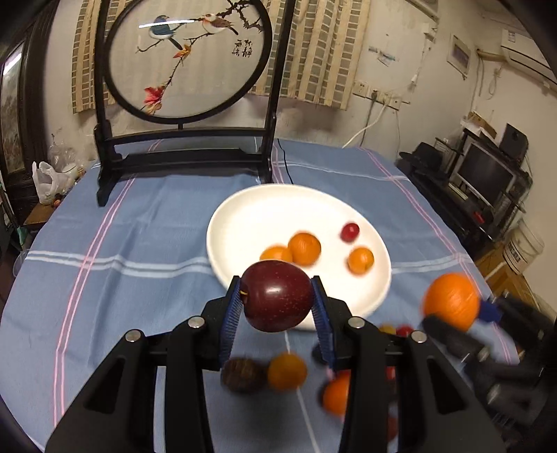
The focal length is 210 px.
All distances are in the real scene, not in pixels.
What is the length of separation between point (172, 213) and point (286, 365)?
0.283m

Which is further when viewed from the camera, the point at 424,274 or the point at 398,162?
the point at 398,162

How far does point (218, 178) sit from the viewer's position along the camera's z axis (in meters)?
0.418

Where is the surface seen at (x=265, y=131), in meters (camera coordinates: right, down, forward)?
(-0.019, -0.186, 0.377)

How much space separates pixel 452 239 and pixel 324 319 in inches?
19.14

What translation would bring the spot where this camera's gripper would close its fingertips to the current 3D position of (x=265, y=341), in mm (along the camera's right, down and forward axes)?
(-11, 82, 72)

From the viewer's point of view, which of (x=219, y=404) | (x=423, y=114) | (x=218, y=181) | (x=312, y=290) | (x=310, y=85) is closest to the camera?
(x=312, y=290)

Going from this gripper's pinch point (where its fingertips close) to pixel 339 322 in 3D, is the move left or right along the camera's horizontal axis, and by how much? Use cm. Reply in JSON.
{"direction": "right", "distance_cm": 2.6}

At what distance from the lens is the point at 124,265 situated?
0.759 feet

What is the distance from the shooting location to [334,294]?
10.02 inches

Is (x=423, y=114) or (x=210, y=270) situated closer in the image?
(x=210, y=270)

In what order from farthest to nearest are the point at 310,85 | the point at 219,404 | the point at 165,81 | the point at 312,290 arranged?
the point at 310,85
the point at 165,81
the point at 219,404
the point at 312,290

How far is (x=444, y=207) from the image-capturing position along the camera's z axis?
2.770ft

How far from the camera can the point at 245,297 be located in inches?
3.92

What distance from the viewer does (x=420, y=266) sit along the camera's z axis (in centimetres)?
31.6

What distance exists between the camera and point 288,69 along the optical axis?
783 mm

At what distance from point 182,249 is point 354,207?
0.329 m

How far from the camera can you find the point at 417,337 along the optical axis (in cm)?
6.1

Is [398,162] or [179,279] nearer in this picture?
[179,279]

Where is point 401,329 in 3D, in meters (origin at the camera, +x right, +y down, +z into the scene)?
(0.150, 0.119, 0.203)

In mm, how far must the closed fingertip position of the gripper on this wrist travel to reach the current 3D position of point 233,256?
147

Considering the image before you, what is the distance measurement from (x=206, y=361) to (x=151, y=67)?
409mm

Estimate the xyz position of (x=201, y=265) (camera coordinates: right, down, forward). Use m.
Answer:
(-0.091, 0.044, 0.252)

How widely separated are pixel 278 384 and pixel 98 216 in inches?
14.83

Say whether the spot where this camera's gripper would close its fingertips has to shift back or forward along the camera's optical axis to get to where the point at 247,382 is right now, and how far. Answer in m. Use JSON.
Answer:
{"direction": "forward", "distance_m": 0.022}

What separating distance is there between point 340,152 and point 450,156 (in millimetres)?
1138

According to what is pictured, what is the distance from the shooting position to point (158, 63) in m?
0.238
